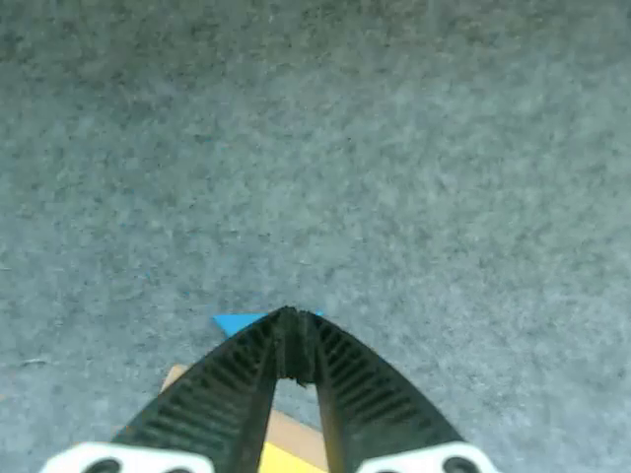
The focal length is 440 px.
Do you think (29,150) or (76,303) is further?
(29,150)

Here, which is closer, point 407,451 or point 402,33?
point 407,451

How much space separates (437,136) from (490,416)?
0.117m

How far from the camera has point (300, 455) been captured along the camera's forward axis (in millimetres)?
168

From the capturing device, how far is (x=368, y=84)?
0.207 metres

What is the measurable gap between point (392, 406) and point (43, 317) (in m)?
0.187

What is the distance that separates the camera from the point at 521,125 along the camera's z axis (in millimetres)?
192

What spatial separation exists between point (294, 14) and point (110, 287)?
0.158m

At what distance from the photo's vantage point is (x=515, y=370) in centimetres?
17.2

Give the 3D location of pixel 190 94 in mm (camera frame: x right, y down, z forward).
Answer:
(-67, -70, 220)

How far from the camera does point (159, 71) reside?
0.225 m

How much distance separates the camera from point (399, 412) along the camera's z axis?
85mm

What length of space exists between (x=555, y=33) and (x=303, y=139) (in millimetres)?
123

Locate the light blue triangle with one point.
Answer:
(236, 322)

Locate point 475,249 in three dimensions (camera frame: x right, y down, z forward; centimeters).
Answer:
(6.1, 0.5, 18.4)

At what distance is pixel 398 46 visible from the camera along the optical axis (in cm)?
20.9

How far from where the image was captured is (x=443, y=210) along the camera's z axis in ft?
0.621

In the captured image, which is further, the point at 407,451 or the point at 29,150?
the point at 29,150
